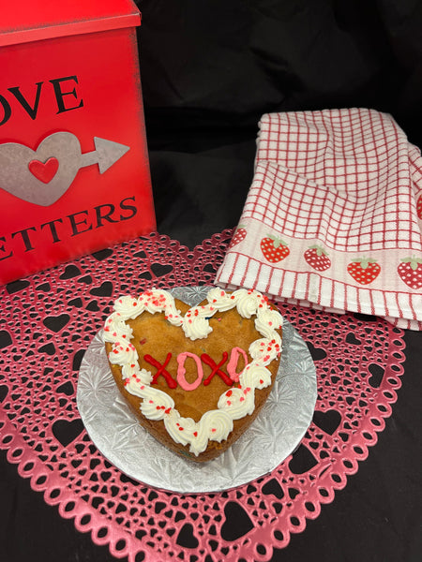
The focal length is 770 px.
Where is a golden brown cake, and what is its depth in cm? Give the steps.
Pixel: (194, 364)
Edge pixels: (106, 349), (275, 377)
Apparent size = √((275 − 106)² + (377 − 349)²) = 171 px
Physical size ≈ 15.5 cm
Depth = focal length × physical size ÷ apparent size = 770 × 15.5 ÷ 171 = 69.8 cm
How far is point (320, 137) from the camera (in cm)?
96.5
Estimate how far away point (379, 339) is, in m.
0.794
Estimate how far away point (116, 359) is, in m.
0.690
